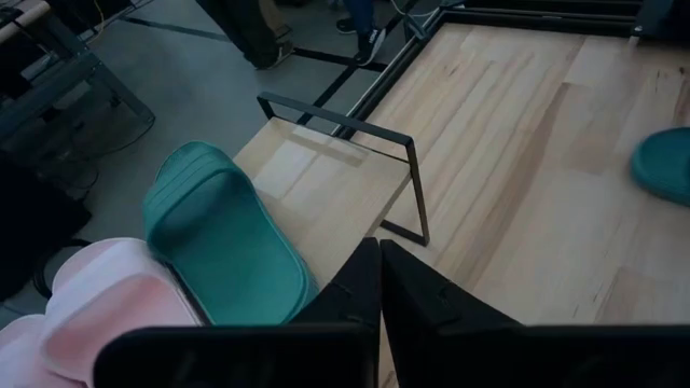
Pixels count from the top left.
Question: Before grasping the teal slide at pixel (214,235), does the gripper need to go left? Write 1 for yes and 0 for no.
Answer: 1

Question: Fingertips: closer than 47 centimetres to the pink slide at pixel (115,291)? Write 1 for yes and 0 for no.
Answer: 1

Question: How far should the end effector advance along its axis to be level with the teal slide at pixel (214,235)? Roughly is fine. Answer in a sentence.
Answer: The along-axis distance from the fingertips to the teal slide at pixel (214,235) works out to 18 centimetres.

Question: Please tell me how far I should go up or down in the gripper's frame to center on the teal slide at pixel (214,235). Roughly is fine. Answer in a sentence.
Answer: The TCP, moving up or down in the tool frame to center on the teal slide at pixel (214,235), needs to go 8 centimetres down.

